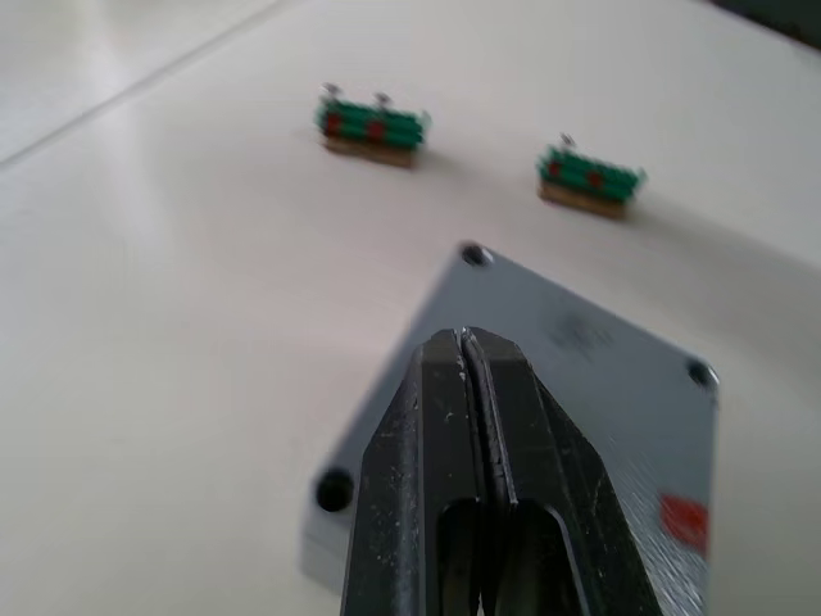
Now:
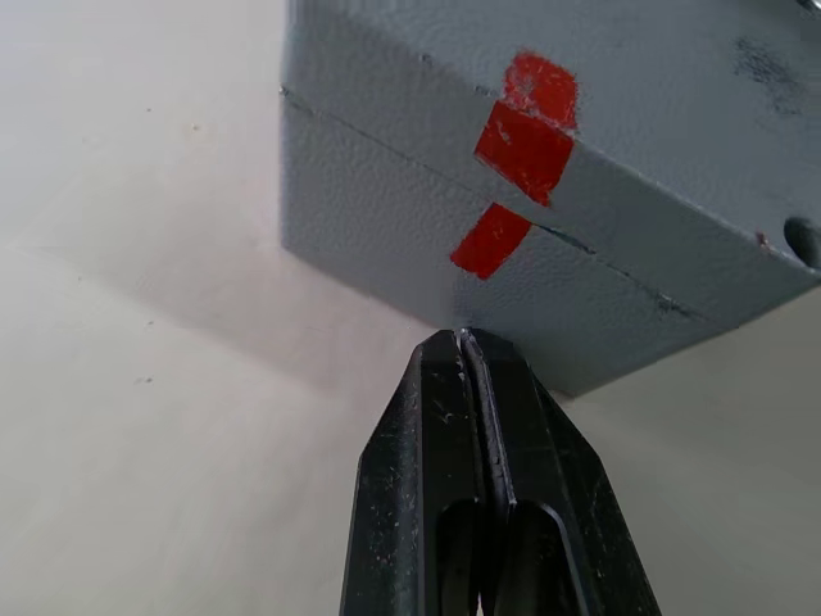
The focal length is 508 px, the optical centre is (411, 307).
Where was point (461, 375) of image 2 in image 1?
on the gripper
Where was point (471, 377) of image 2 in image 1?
on the gripper
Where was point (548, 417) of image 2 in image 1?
on the gripper
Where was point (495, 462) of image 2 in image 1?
on the gripper
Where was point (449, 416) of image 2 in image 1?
on the gripper
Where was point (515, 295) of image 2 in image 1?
out of view
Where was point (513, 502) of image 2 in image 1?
on the gripper
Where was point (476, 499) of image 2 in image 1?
on the gripper
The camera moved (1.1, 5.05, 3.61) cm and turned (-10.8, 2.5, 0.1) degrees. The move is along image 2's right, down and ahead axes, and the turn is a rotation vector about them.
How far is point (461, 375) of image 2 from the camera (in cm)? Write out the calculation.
Match in image 1: it moves with the camera, so can't triangulate
Estimated depth ≈ 8.2 cm
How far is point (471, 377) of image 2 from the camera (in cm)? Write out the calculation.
Match in image 1: it moves with the camera, so can't triangulate
Estimated depth ≈ 8.4 cm
